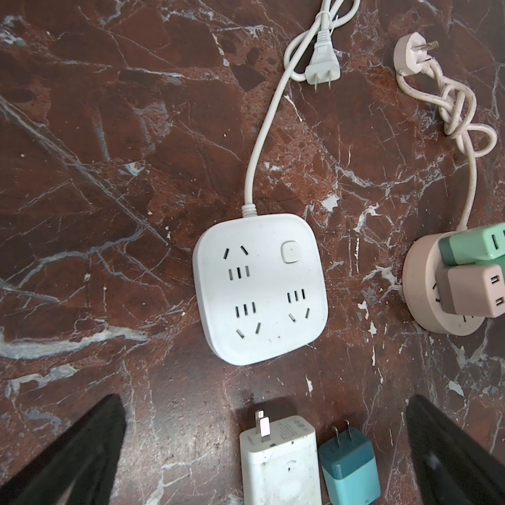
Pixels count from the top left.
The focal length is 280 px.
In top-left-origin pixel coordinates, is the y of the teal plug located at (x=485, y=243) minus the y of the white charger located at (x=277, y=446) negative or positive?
negative
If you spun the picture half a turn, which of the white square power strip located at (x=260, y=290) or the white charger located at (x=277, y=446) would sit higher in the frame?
the white charger
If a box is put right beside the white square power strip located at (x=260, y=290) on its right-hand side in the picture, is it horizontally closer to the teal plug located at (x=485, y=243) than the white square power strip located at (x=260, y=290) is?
yes
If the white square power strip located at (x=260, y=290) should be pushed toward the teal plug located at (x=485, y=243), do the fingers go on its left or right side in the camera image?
left
